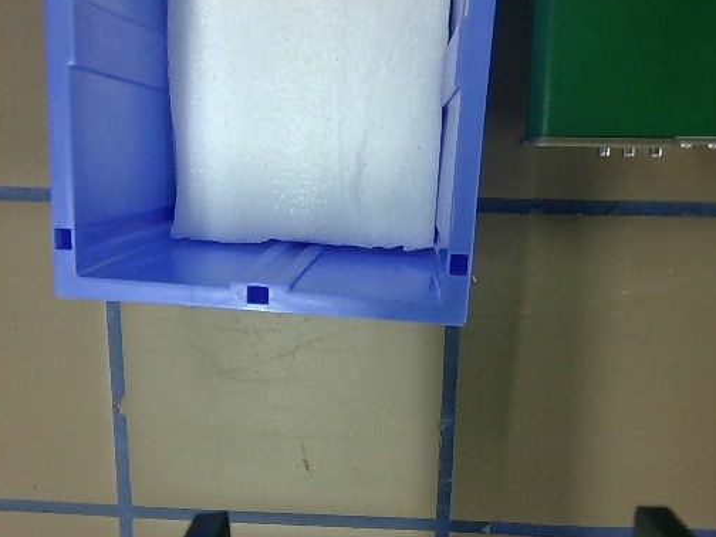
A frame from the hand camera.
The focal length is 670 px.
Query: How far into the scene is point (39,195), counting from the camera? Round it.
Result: approximately 19 in
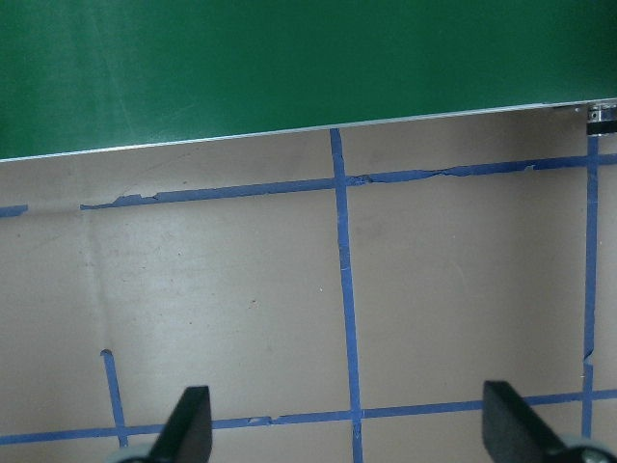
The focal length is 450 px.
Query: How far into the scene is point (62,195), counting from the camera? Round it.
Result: approximately 17 in
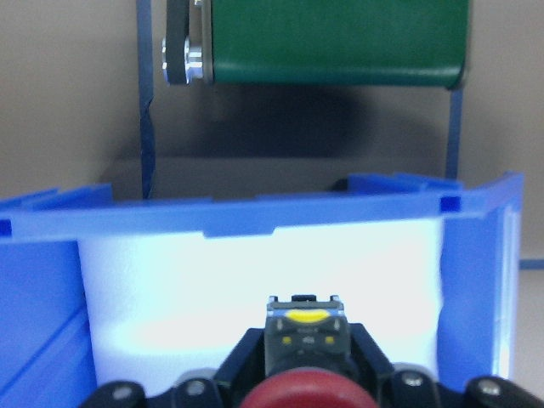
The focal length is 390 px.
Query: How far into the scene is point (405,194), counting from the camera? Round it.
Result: approximately 7 in
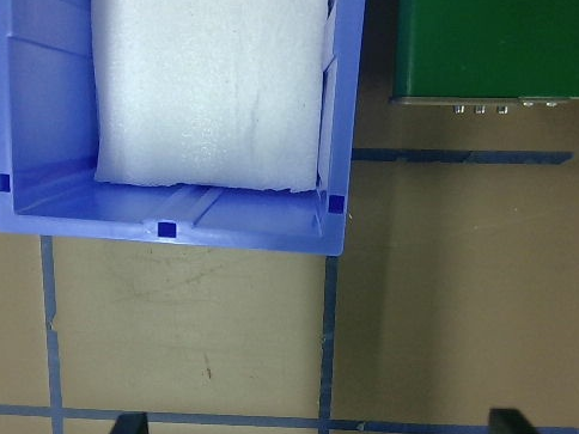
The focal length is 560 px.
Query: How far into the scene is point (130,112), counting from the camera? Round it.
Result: approximately 16 in
